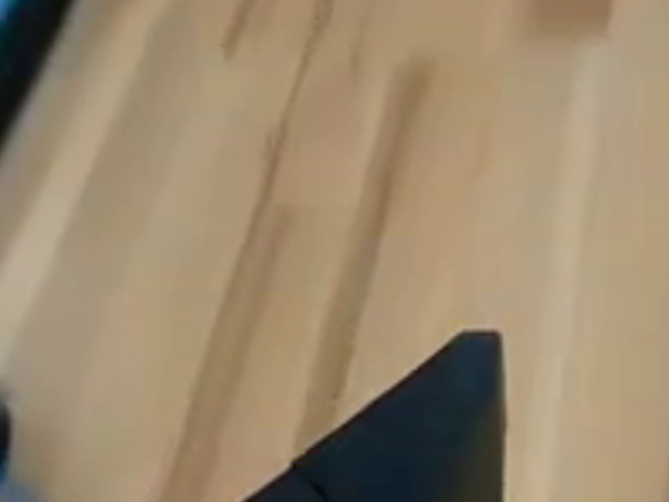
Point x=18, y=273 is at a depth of 0.469 meters.
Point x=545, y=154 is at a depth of 0.384 meters.
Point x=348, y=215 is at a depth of 0.409 meters.
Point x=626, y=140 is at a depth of 0.372 meters.
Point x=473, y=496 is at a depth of 0.084 meters.
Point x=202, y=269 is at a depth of 0.425 meters.
